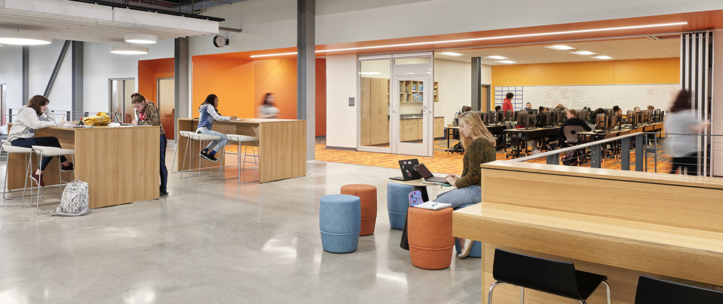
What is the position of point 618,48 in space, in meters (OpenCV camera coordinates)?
(6.78, -2.73, 13.56)

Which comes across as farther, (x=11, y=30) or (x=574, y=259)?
(x=11, y=30)

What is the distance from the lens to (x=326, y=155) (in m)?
12.8

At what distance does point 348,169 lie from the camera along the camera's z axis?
9977 mm

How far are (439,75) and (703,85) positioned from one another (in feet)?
28.7

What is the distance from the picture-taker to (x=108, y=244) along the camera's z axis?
4.70 meters

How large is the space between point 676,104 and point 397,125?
24.4 ft

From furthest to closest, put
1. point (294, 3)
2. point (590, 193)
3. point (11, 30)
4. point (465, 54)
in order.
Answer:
point (465, 54) → point (294, 3) → point (11, 30) → point (590, 193)

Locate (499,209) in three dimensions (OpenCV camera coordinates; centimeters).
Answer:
(81, 34, 300)

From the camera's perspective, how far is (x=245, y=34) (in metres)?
13.1

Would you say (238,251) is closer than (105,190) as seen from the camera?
Yes

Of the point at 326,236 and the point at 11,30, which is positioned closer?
the point at 326,236

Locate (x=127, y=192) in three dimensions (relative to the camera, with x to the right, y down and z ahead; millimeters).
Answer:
(-3002, 519, 6594)

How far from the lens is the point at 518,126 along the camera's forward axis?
1223cm

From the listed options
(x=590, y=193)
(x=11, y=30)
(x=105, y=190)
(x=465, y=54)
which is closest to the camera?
(x=590, y=193)

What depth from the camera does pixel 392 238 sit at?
4.95 m

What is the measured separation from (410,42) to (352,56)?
9.32 ft

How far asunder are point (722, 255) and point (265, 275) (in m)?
2.87

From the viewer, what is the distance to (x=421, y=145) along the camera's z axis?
12.4 m

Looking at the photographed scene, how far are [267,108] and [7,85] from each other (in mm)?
14641

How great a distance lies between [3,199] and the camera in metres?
6.84

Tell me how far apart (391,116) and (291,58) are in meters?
4.50

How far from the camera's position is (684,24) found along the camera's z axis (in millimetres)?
8188
